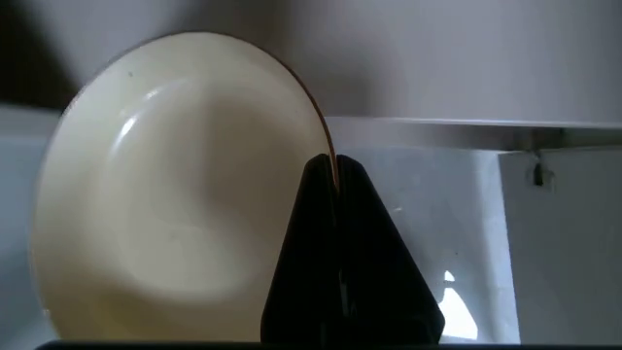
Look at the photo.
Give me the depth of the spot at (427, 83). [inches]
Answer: 8.0 inches
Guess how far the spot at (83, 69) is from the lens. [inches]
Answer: 10.0 inches
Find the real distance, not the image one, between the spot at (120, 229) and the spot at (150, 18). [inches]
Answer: 6.8 inches
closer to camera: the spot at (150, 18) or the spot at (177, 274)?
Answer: the spot at (177, 274)
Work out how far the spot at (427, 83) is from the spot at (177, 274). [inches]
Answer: 7.3 inches
